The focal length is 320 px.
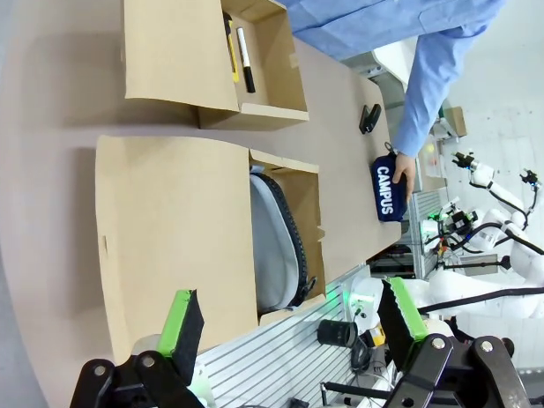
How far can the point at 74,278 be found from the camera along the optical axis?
0.310 meters

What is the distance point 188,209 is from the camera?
35.2cm

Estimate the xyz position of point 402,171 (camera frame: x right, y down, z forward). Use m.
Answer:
(0.398, -0.101, 0.919)

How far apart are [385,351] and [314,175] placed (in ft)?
3.128

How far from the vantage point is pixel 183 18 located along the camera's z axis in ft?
1.085

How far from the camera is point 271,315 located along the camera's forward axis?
1.399ft

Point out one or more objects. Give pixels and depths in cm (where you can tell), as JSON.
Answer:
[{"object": "black zipper", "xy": [294, 235], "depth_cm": 45.6}, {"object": "yellow-handled utility knife", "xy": [231, 49]}, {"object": "small black stapler", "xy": [371, 118], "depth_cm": 96.0}, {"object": "bare brown tabletop", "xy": [340, 163], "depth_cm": 81.6}, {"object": "black-and-white marker pen", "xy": [245, 61], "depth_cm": 55.4}]

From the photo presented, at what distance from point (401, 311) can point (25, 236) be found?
35.3 cm

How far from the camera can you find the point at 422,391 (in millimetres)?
71

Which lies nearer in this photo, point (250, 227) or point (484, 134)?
point (250, 227)

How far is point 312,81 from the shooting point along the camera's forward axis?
755 mm

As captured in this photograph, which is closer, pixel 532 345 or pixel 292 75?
pixel 292 75

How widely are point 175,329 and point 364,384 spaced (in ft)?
3.879

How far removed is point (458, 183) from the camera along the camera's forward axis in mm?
2558

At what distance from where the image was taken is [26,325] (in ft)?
0.836

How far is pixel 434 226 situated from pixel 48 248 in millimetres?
2197

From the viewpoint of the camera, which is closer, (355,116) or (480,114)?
(355,116)

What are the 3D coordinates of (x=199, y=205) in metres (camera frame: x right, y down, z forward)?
(-0.084, 0.002, 0.363)
